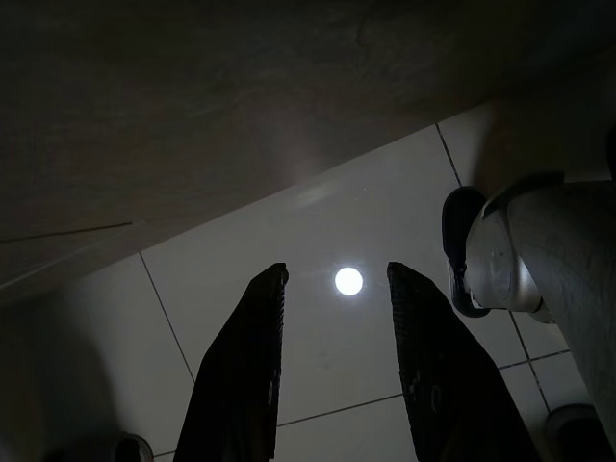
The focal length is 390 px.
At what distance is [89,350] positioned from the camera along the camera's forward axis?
81.5 centimetres

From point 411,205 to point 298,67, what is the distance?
0.495m

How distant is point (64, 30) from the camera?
0.250 ft

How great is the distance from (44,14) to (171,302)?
728mm

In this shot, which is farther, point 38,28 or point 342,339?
point 342,339

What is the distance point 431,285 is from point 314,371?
0.649 metres

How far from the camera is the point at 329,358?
68.5 centimetres

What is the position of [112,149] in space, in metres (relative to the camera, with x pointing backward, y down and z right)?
(-0.163, -0.036, -0.085)

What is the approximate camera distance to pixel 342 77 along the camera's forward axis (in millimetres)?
181

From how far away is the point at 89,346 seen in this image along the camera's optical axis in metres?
0.815

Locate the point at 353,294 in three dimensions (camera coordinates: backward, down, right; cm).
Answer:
(-65.8, 10.4, 7.6)

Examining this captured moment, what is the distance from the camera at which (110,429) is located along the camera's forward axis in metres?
0.828

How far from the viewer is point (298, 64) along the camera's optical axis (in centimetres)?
14.7

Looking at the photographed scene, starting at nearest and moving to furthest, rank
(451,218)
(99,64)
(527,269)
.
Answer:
(99,64), (527,269), (451,218)

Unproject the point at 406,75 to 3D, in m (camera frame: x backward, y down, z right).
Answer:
(-0.221, -0.092, 0.057)

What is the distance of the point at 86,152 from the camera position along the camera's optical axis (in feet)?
0.508

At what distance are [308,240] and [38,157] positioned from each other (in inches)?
20.70

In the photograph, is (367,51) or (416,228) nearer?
(367,51)

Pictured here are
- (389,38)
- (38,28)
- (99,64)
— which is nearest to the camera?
(38,28)

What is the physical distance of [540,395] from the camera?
0.616m

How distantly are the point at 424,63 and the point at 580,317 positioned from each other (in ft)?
0.490

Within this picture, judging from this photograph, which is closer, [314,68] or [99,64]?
[99,64]

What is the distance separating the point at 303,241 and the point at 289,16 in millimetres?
556
